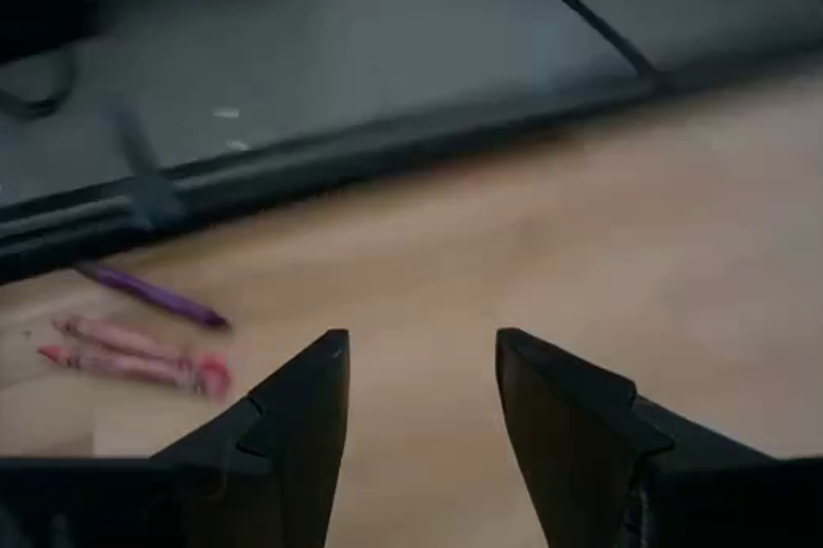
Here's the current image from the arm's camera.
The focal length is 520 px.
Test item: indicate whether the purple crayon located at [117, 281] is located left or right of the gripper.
Left
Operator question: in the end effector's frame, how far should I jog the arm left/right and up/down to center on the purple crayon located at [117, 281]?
Left 14.5 centimeters, then down 4.2 centimeters
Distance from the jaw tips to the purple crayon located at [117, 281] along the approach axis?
14.6 centimeters
